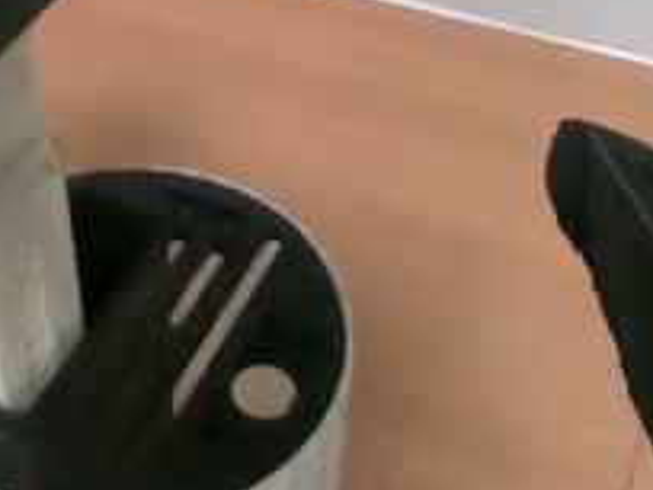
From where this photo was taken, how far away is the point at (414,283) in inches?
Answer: 25.7
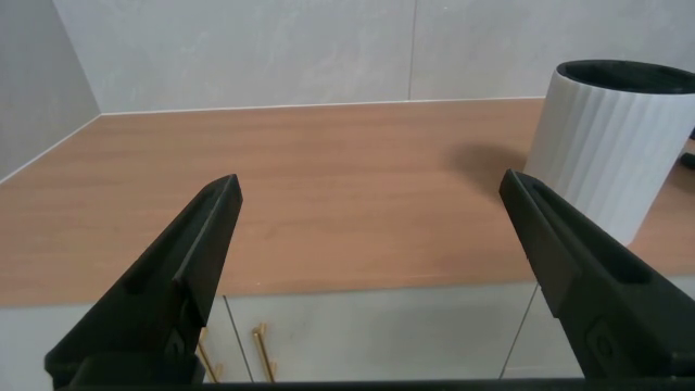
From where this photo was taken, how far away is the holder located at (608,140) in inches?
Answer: 14.2
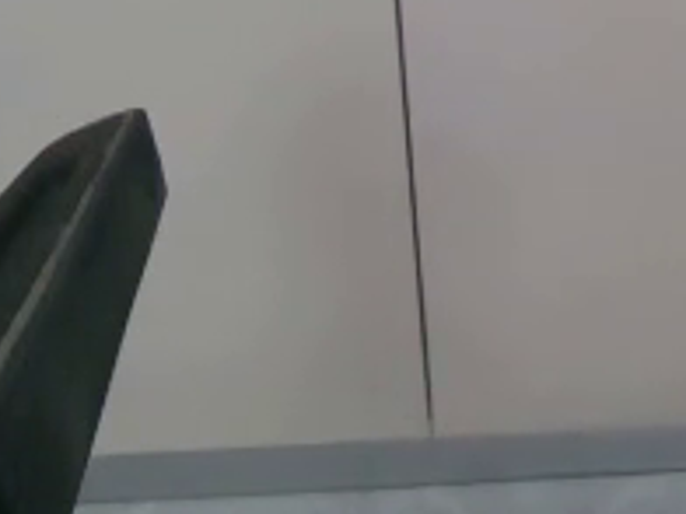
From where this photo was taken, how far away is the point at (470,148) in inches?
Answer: 28.0
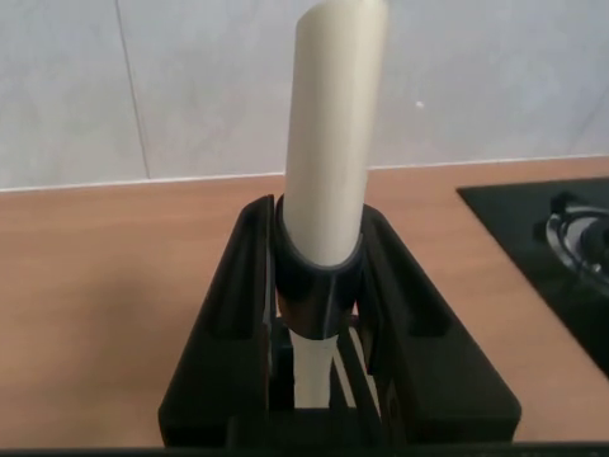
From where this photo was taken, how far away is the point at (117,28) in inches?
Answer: 19.9
